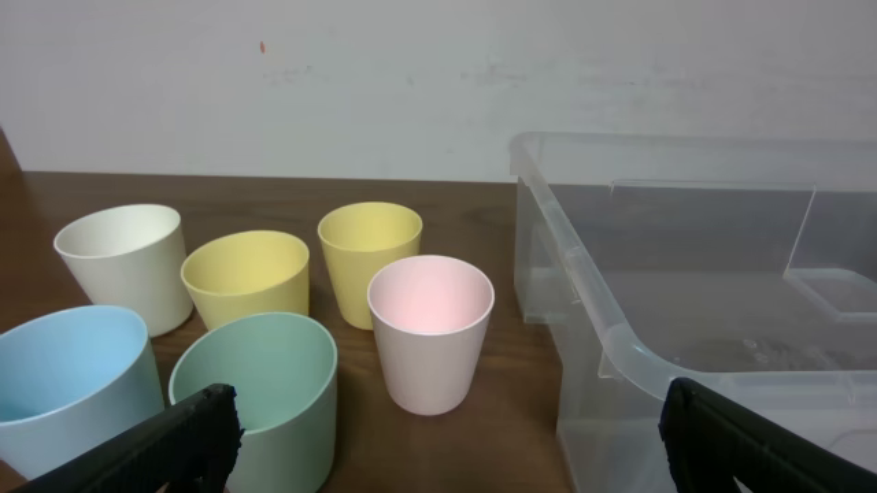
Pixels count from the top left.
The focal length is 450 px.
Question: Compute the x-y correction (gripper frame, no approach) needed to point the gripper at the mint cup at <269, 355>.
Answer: left by 3.8 inches and down by 3.7 inches

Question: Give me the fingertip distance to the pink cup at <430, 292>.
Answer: 8.3 inches

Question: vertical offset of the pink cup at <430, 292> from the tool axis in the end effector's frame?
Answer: down by 3.5 inches

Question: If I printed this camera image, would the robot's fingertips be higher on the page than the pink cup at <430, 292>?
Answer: no

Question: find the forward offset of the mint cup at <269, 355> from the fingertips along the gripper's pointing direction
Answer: 5.1 inches

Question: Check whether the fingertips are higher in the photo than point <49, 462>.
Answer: yes

